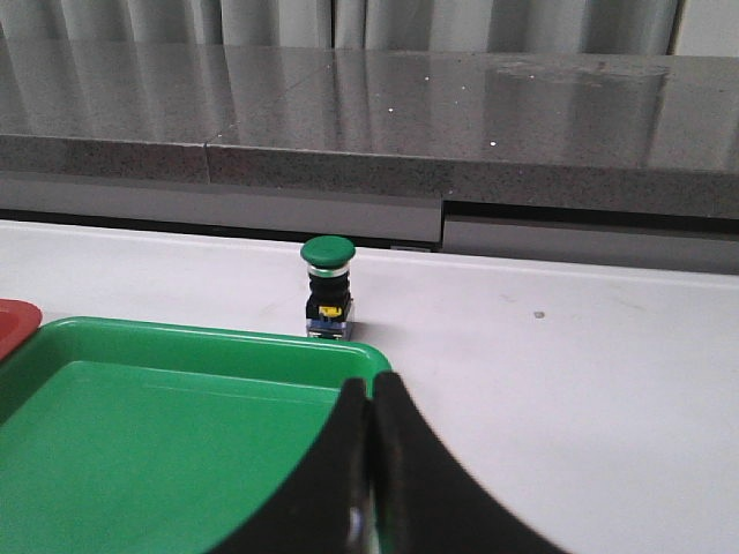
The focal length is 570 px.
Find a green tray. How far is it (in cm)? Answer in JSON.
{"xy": [150, 435], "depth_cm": 34.5}
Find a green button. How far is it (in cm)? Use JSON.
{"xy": [329, 251], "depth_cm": 39.3}
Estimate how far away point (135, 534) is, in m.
0.286
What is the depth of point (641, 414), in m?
0.362
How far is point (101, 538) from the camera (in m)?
0.284
